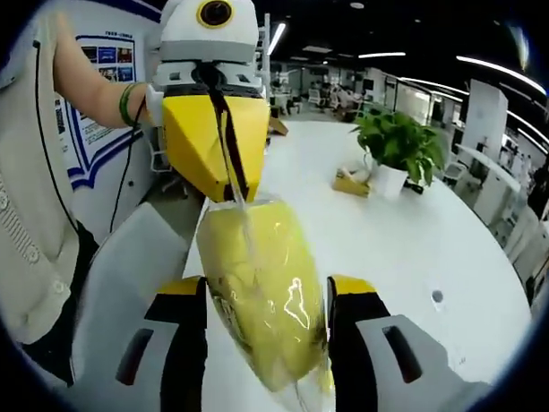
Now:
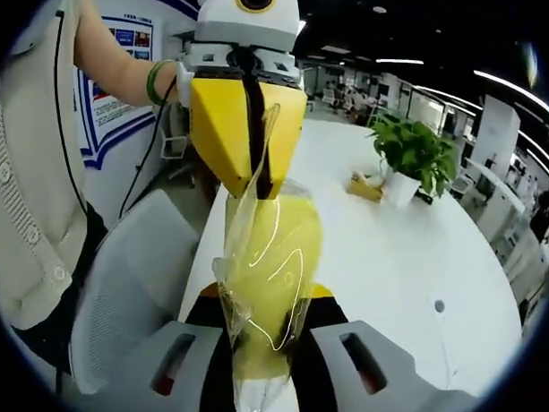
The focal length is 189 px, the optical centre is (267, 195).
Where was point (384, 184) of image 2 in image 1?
[370, 178]
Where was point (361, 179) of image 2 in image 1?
[346, 176]
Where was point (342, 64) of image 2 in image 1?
[325, 63]
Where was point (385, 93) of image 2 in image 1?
[370, 88]
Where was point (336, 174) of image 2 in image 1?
[323, 172]
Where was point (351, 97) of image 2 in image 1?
[337, 95]
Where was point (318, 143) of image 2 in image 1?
[303, 144]
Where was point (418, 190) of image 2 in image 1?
[407, 180]
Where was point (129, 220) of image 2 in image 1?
[118, 235]
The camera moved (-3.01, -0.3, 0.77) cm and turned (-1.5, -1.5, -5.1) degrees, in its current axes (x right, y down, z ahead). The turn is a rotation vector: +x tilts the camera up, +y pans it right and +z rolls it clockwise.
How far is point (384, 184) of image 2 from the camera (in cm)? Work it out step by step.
In image 1: (370, 178)
Lens distortion: too large to triangulate
Depth ≈ 60.7 cm
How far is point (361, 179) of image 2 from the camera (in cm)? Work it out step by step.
In image 1: (346, 176)
Lens distortion: too large to triangulate
Depth ≈ 60.9 cm
